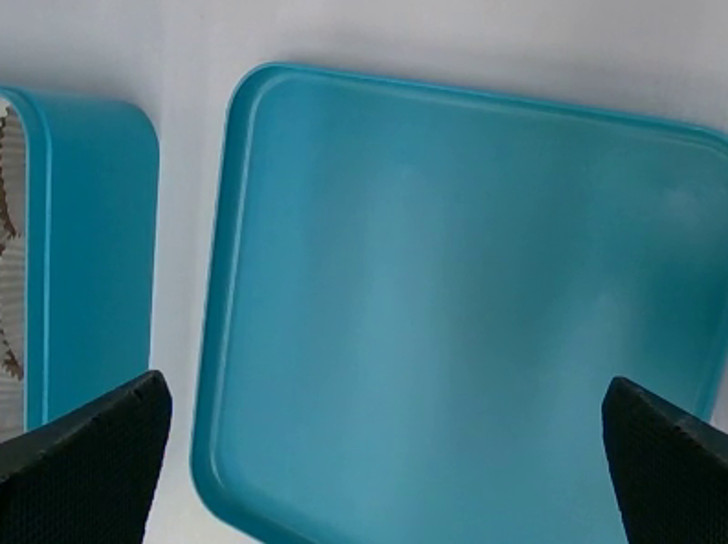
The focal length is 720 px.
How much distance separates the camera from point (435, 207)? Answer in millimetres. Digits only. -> 243
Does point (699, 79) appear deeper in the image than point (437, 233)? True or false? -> false
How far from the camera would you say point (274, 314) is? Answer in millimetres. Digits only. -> 283
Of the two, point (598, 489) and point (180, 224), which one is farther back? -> point (180, 224)
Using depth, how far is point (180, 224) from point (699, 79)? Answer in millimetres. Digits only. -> 203
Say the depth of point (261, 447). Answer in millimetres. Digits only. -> 293
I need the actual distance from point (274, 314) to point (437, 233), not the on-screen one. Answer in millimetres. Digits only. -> 78
